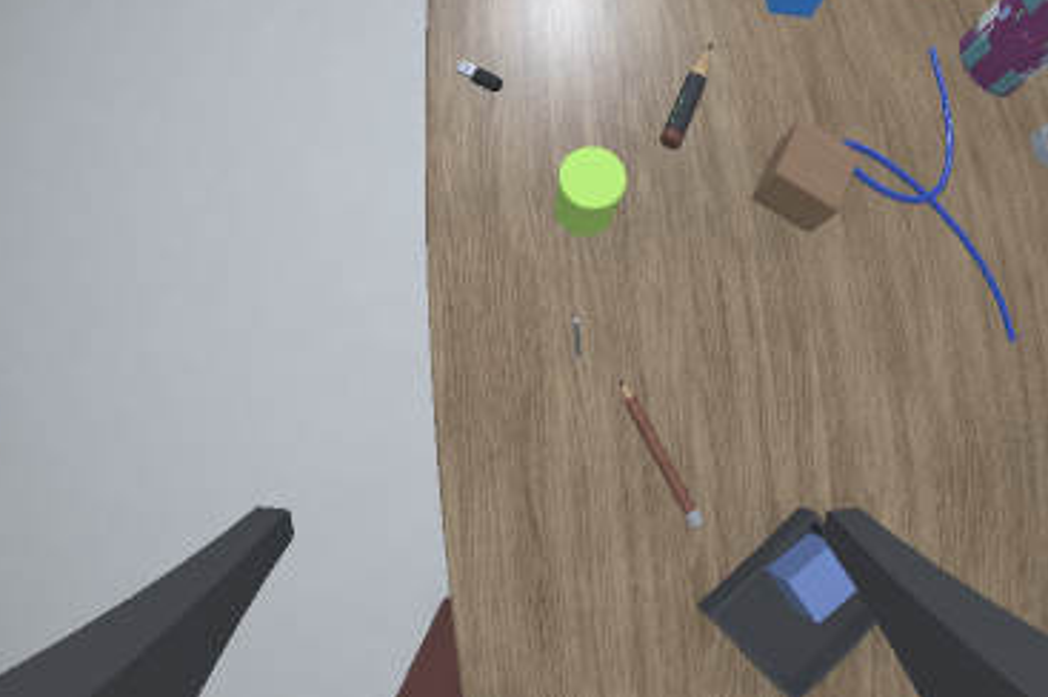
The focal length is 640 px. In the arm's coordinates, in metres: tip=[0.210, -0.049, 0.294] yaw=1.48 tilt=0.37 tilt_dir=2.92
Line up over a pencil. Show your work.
Pencil: at (661, 455)
Where the gripper would land: (535, 455)
Gap right in the picture ≈ 0.071 m
Gap up in the picture ≈ -0.001 m
Picture right, in the arm's axes = (cos(yaw), sin(yaw)) = (cos(1.48), sin(1.48)) = (0.091, 0.996)
Picture up, in the arm's axes = (-sin(yaw), cos(yaw)) = (-0.996, 0.091)
Move = gap right × picture right + gap up × picture up = 0.071 × (0.091, 0.996) + (-0.001) × (-0.996, 0.091) = (0.007, 0.071) m
Goal = tip + move = (0.210, -0.049) + (0.007, 0.071) = (0.217, 0.022) m
Distance to move = √(0.007² + 0.071²) = 0.071 m
Lined up already (within 0.02 m)? 0.071 ≥ 0.02, so no
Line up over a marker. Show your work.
Marker: at (686, 104)
Where the gripper would land: (535, 455)
Gap right in the picture ≈ 0.095 m
Gap up in the picture ≈ 0.218 m
Picture right, in the arm's axes = (cos(yaw), sin(yaw)) = (cos(1.48), sin(1.48)) = (0.091, 0.996)
Picture up, in the arm's axes = (-sin(yaw), cos(yaw)) = (-0.996, 0.091)
Move = gap right × picture right + gap up × picture up = 0.095 × (0.091, 0.996) + 0.218 × (-0.996, 0.091) = (-0.208, 0.114) m
Goal = tip + move = (0.210, -0.049) + (-0.208, 0.114) = (0.002, 0.065) m
Distance to move = √((-0.208)² + 0.114²) = 0.237 m
Lined up already (within 0.02 m)? 0.237 ≥ 0.02, so no
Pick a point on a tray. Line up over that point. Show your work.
Tray: at (781, 621)
Where the gripper would land: (535, 455)
Gap right in the picture ≈ 0.149 m
Gap up in the picture ≈ -0.111 m
Picture right, in the arm's axes = (cos(yaw), sin(yaw)) = (cos(1.48), sin(1.48)) = (0.091, 0.996)
Picture up, in the arm's axes = (-sin(yaw), cos(yaw)) = (-0.996, 0.091)
Move = gap right × picture right + gap up × picture up = 0.149 × (0.091, 0.996) + (-0.111) × (-0.996, 0.091) = (0.124, 0.138) m
Goal = tip + move = (0.210, -0.049) + (0.124, 0.138) = (0.334, 0.089) m
Distance to move = √(0.124² + 0.138²) = 0.186 m
Lined up already (within 0.02 m)? 0.186 ≥ 0.02, so no
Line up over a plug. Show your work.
Plug: at (481, 75)
Where the gripper would land: (535, 455)
Gap right in the picture ≈ -0.039 m
Gap up in the picture ≈ 0.236 m
Picture right, in the arm's axes = (cos(yaw), sin(yaw)) = (cos(1.48), sin(1.48)) = (0.091, 0.996)
Picture up, in the arm's axes = (-sin(yaw), cos(yaw)) = (-0.996, 0.091)
Move = gap right × picture right + gap up × picture up = -0.039 × (0.091, 0.996) + 0.236 × (-0.996, 0.091) = (-0.239, -0.017) m
Goal = tip + move = (0.210, -0.049) + (-0.239, -0.017) = (-0.029, -0.066) m
Distance to move = √((-0.239)² + (-0.017)²) = 0.240 m
Lined up already (within 0.02 m)? 0.240 ≥ 0.02, so no
